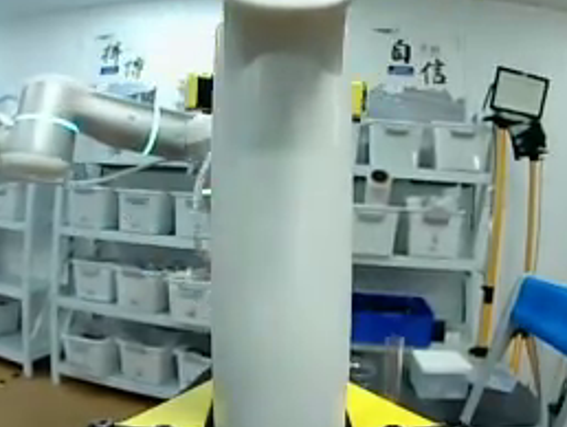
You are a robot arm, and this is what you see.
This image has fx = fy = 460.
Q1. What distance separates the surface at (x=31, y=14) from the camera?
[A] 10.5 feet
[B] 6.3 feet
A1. A

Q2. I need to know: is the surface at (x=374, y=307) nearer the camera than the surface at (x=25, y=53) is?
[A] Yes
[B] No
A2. A

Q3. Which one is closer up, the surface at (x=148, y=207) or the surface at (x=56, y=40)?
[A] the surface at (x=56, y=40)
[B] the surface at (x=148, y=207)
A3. B

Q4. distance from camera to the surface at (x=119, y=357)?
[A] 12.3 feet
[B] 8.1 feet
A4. B

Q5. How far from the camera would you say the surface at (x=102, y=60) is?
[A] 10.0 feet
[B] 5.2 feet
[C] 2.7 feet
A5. A

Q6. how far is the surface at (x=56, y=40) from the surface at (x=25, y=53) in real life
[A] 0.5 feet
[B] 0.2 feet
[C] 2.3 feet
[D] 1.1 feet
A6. D

